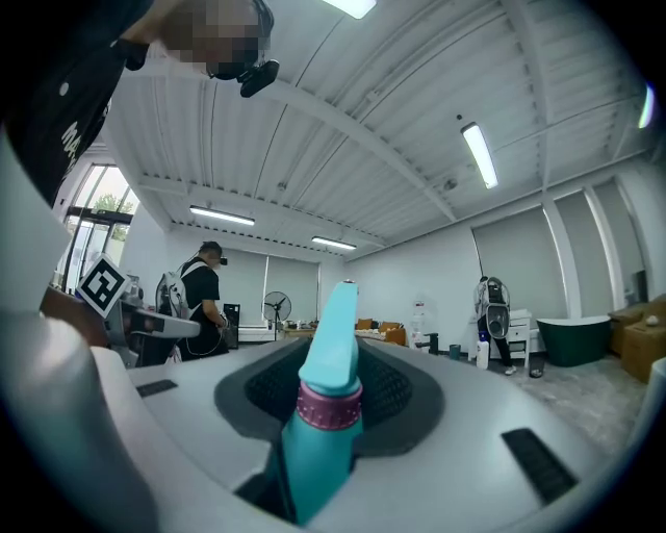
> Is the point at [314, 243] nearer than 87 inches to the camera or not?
Nope.
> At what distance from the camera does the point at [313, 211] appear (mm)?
2913 millimeters.
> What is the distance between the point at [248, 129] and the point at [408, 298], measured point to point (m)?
4.180 meters.
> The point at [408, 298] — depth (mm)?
3503 millimeters.
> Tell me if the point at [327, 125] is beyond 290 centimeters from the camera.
Nope.
